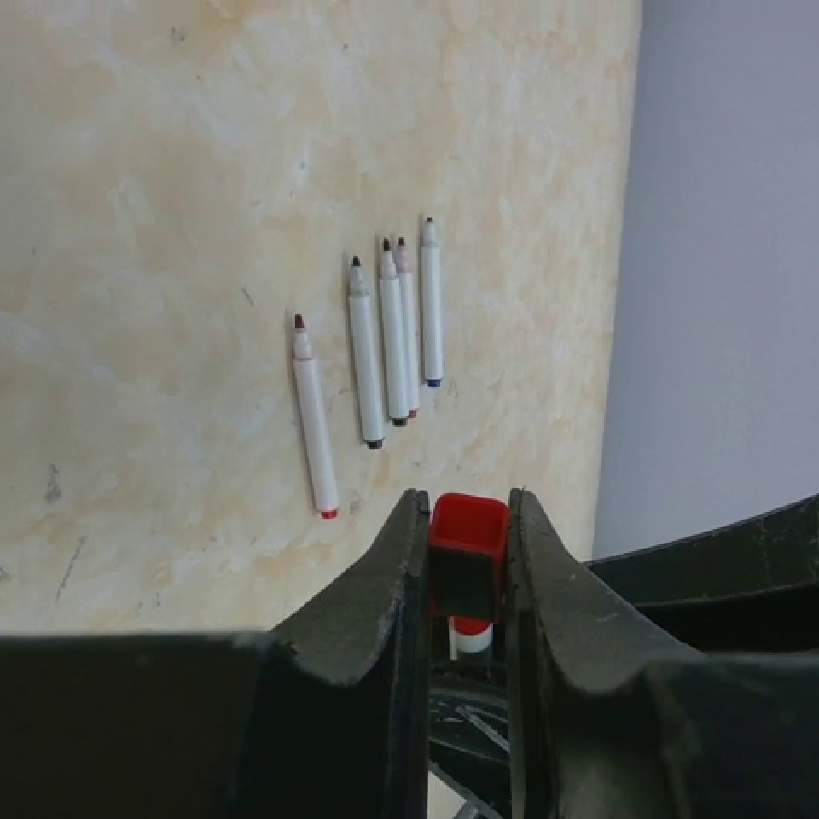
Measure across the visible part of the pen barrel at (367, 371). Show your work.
True size ~ 6.6 cm
Endpoints: (360, 295), (375, 441)
Apparent size = sqrt((375 - 360)**2 + (441 - 295)**2) = 147 px
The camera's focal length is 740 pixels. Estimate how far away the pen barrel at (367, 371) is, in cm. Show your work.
Depth = focal length * true size / apparent size = 740 * 6.6 / 147 = 33.2 cm
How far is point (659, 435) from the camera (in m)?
0.78
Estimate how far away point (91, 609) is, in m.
0.21
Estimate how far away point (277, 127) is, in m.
0.26
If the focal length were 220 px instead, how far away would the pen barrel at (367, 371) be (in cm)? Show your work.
Depth = focal length * true size / apparent size = 220 * 6.6 / 147 = 9.9 cm
